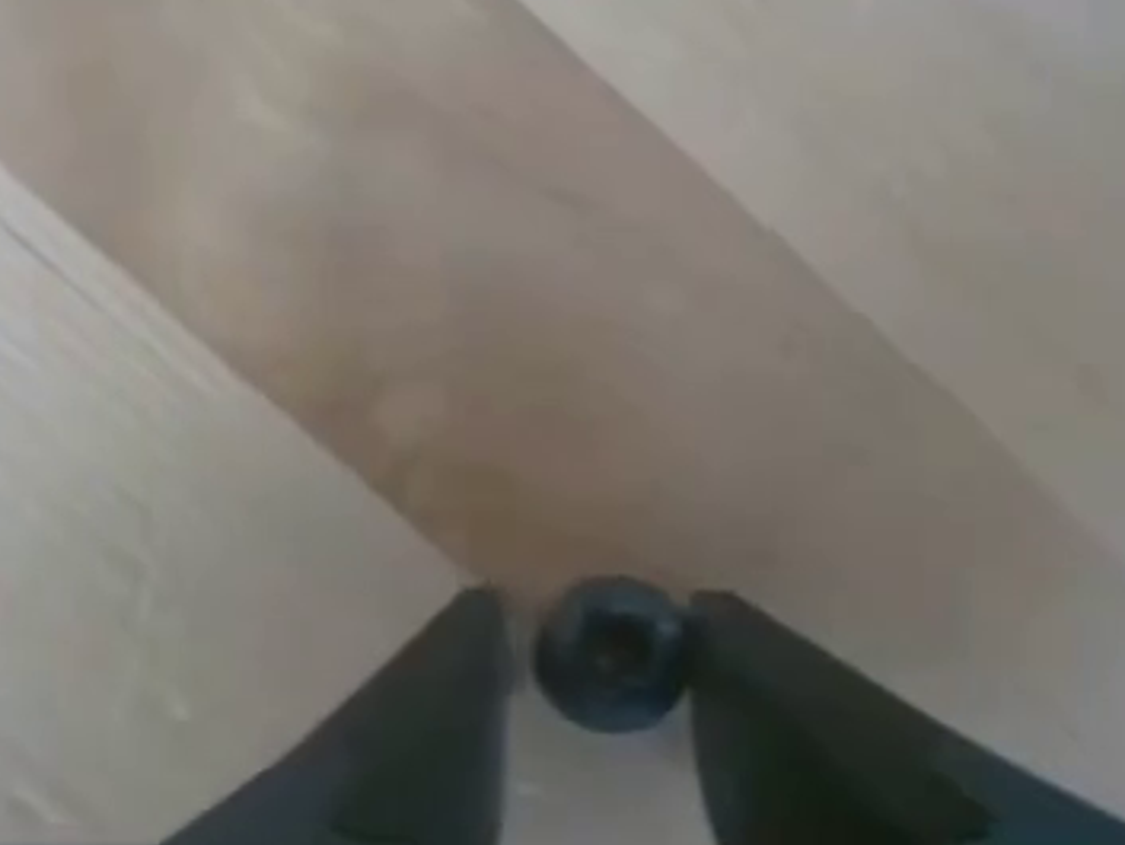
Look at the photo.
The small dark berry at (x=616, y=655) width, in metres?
0.014 m wide.

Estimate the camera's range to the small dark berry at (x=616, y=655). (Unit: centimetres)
Around 9.4 cm.

